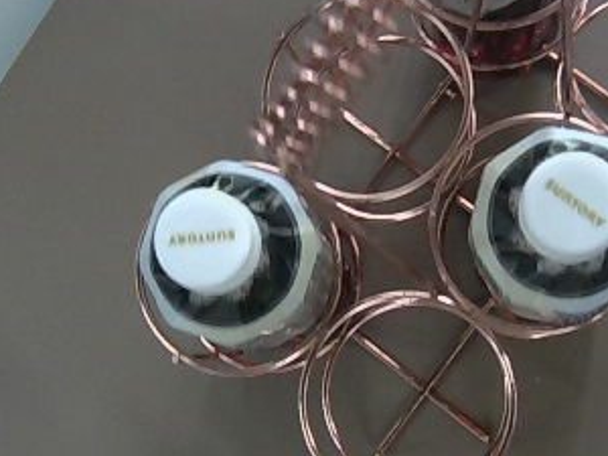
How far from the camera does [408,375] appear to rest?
1.568 feet

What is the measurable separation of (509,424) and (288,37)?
0.233m

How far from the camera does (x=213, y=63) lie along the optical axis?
0.521m

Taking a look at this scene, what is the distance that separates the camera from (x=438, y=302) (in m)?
0.477

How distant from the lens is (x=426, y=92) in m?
0.495

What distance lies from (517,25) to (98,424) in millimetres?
298

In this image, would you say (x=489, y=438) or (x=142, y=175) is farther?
(x=142, y=175)

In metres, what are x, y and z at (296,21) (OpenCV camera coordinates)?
(-0.003, -0.111, 0.513)

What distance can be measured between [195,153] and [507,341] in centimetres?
19.4

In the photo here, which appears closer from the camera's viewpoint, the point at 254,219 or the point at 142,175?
the point at 254,219

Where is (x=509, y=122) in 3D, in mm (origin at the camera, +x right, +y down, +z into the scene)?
(106, -54, 481)

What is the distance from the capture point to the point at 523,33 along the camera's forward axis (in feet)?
1.433

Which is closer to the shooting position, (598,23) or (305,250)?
(305,250)

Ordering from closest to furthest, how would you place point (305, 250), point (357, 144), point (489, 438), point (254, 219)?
point (254, 219) → point (305, 250) → point (489, 438) → point (357, 144)

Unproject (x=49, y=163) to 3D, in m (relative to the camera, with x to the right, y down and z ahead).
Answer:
(-0.139, -0.035, 0.534)

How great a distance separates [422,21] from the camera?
456 millimetres

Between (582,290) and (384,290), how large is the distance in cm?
20.1

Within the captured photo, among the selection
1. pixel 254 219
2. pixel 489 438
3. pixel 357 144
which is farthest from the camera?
pixel 357 144

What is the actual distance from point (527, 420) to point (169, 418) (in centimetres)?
18.8

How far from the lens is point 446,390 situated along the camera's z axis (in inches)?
18.66

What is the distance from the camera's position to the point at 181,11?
528 millimetres

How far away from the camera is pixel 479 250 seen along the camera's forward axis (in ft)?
1.031

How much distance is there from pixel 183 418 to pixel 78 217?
0.406 feet
